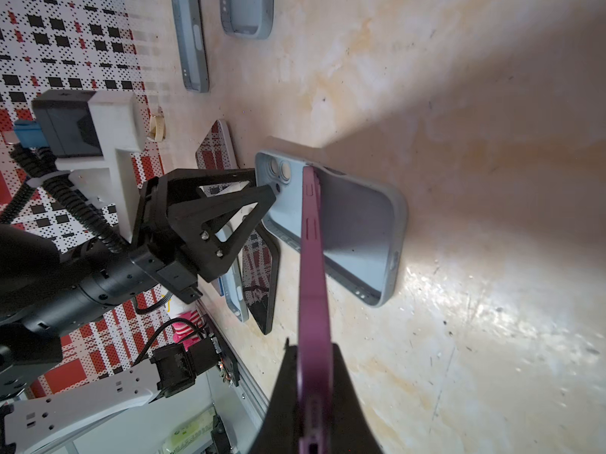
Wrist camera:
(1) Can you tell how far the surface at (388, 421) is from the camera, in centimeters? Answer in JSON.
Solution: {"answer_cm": 18.8}
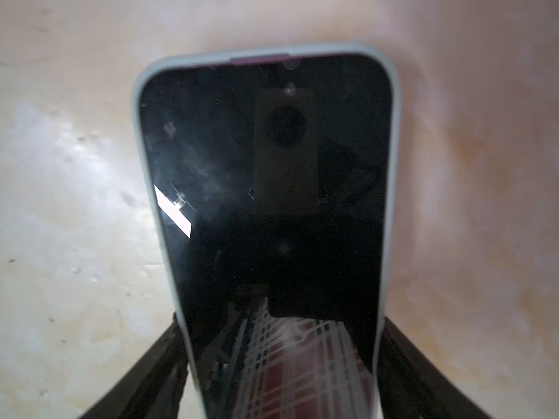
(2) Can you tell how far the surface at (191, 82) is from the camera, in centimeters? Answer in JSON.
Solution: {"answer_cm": 6.5}
